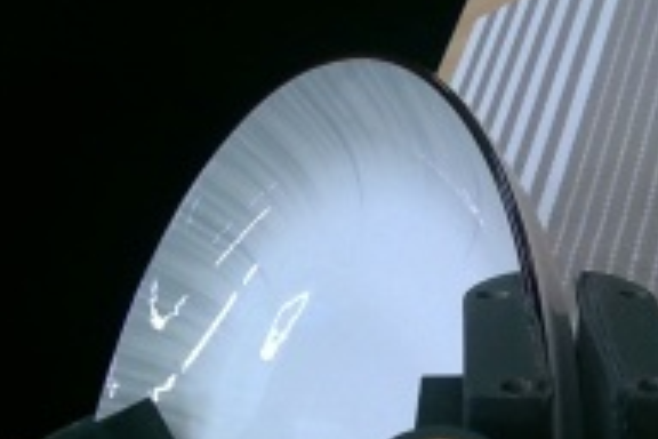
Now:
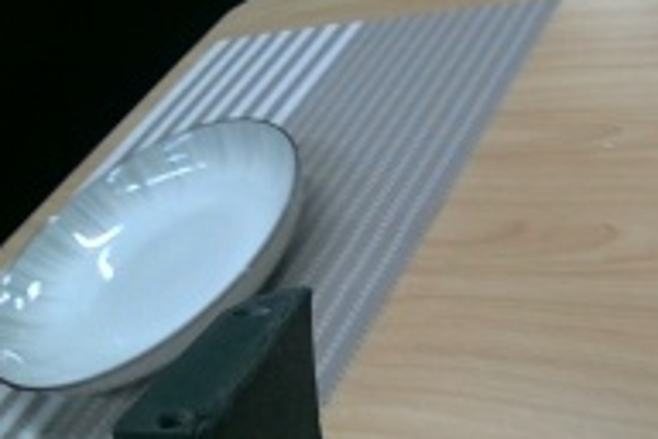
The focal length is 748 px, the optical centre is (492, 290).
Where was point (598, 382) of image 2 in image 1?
out of view
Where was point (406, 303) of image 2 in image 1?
out of view
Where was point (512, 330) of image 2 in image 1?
out of view
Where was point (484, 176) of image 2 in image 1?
out of view
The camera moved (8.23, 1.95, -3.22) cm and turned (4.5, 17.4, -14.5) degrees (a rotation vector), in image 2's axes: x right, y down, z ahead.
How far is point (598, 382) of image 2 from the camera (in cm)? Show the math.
Match in image 1: out of view, so can't triangulate
Depth ~ 25.5 cm
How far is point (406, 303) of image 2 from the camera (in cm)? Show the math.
Match in image 1: out of view, so can't triangulate
Depth ~ 31.5 cm
